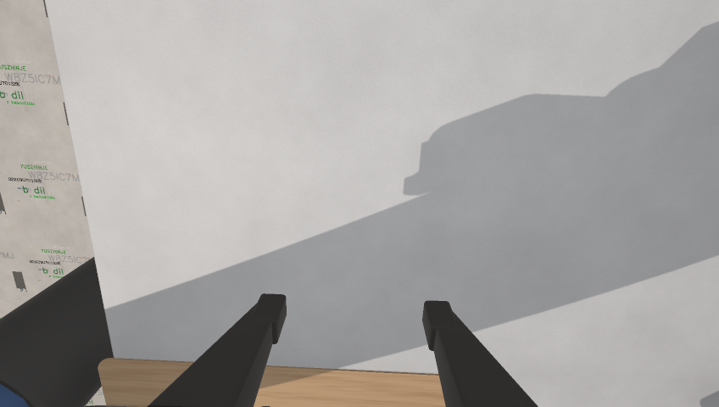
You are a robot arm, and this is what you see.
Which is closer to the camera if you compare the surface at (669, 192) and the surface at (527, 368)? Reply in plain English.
Looking at the surface at (669, 192) and the surface at (527, 368), the camera sits closer to the surface at (669, 192).
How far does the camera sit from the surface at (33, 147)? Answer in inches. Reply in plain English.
The surface at (33, 147) sits 32.0 inches from the camera.
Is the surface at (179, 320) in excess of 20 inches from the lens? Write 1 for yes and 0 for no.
0
